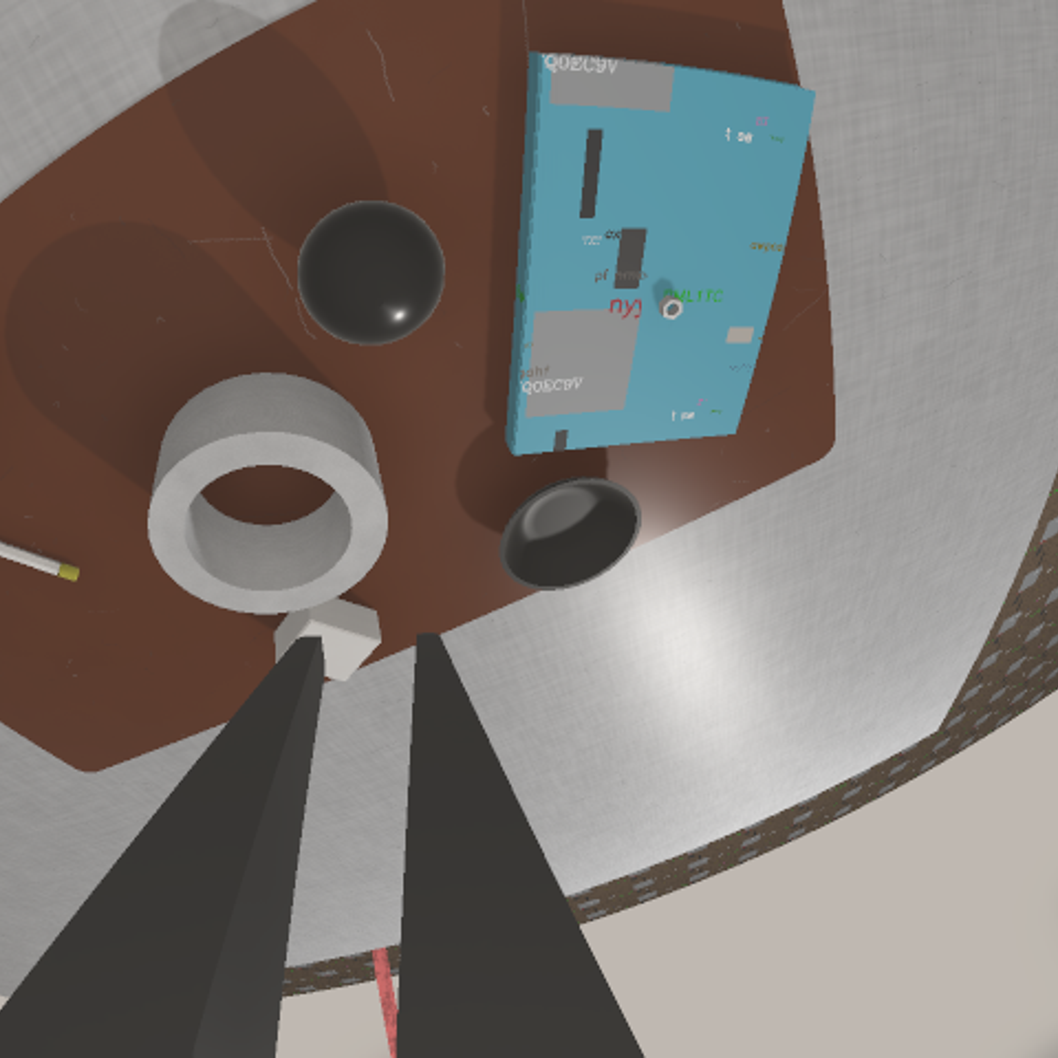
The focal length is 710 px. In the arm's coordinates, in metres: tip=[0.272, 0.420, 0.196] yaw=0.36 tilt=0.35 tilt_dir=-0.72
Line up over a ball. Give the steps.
Ball: at (371, 272)
Spot straight below the gripper: (308, 179)
Error right in the image: about 0.018 m
Error up in the image: about -0.023 m
Image right, in the arm's axes = (cos(yaw), sin(yaw)) = (cos(0.36), sin(0.36)) = (0.936, 0.352)
Image up, in the arm's axes = (-sin(yaw), cos(yaw)) = (-0.352, 0.936)
Move = error right * image right + error up * image up = 0.018 * (0.936, 0.352) + (-0.023) * (-0.352, 0.936) = (0.025, -0.015) m
New position = tip + move = (0.272, 0.420) + (0.025, -0.015) = (0.297, 0.405) m
Length of the move = sqrt(0.025^2 + (-0.015)^2) = 0.029 m
Lined up before moving (within 0.02 m)? 0.029 >= 0.02, so no
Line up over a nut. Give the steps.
Nut: at (673, 311)
Spot straight below the gripper: (308, 179)
Error right in the image: about 0.159 m
Error up in the image: about -0.068 m
Image right, in the arm's axes = (cos(yaw), sin(yaw)) = (cos(0.36), sin(0.36)) = (0.936, 0.352)
Image up, in the arm's axes = (-sin(yaw), cos(yaw)) = (-0.352, 0.936)
Move = error right * image right + error up * image up = 0.159 * (0.936, 0.352) + (-0.068) * (-0.352, 0.936) = (0.173, -0.008) m
New position = tip + move = (0.272, 0.420) + (0.173, -0.008) = (0.445, 0.412) m
Length of the move = sqrt(0.173^2 + (-0.008)^2) = 0.173 m
Lined up before moving (within 0.02 m)? 0.173 >= 0.02, so no
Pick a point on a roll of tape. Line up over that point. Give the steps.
Roll of tape: at (267, 552)
Spot straight below the gripper: (308, 179)
Error right in the image: about -0.044 m
Error up in the image: about -0.178 m
Image right, in the arm's axes = (cos(yaw), sin(yaw)) = (cos(0.36), sin(0.36)) = (0.936, 0.352)
Image up, in the arm's axes = (-sin(yaw), cos(yaw)) = (-0.352, 0.936)
Move = error right * image right + error up * image up = -0.044 * (0.936, 0.352) + (-0.178) * (-0.352, 0.936) = (0.021, -0.182) m
New position = tip + move = (0.272, 0.420) + (0.021, -0.182) = (0.293, 0.238) m
Length of the move = sqrt(0.021^2 + (-0.182)^2) = 0.183 m
Lined up before moving (within 0.02 m)? 0.183 >= 0.02, so no
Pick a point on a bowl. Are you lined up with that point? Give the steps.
Bowl: at (569, 534)
Spot straight below the gripper: (308, 179)
Error right in the image: about 0.124 m
Error up in the image: about -0.216 m
Image right, in the arm's axes = (cos(yaw), sin(yaw)) = (cos(0.36), sin(0.36)) = (0.936, 0.352)
Image up, in the arm's axes = (-sin(yaw), cos(yaw)) = (-0.352, 0.936)
Move = error right * image right + error up * image up = 0.124 * (0.936, 0.352) + (-0.216) * (-0.352, 0.936) = (0.192, -0.159) m
New position = tip + move = (0.272, 0.420) + (0.192, -0.159) = (0.464, 0.261) m
Length of the move = sqrt(0.192^2 + (-0.159)^2) = 0.249 m
Lined up (within 0.02 m)? 0.249 >= 0.02, so no
